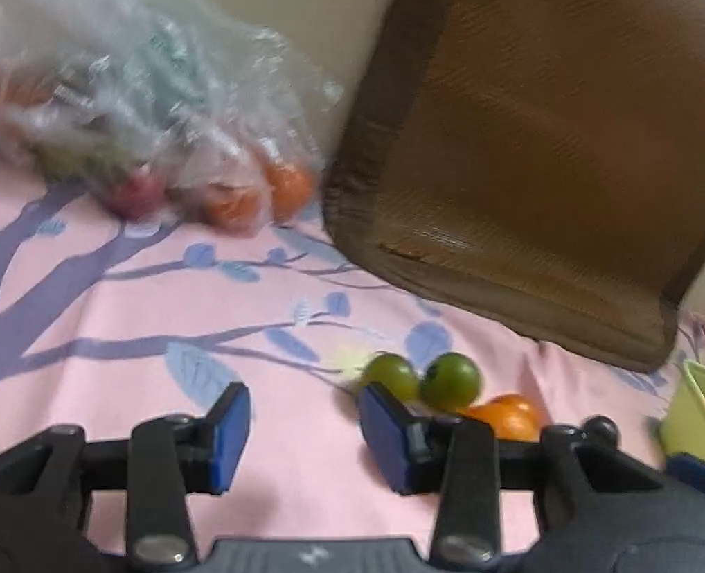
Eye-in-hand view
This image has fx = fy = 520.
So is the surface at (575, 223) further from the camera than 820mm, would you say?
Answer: no
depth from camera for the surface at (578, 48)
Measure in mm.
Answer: around 308mm
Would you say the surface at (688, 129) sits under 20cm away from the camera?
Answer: no
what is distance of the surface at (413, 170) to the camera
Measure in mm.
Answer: around 360mm
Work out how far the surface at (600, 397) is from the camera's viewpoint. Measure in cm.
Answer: around 32.1cm
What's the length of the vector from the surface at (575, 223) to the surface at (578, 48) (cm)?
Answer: around 14.2cm
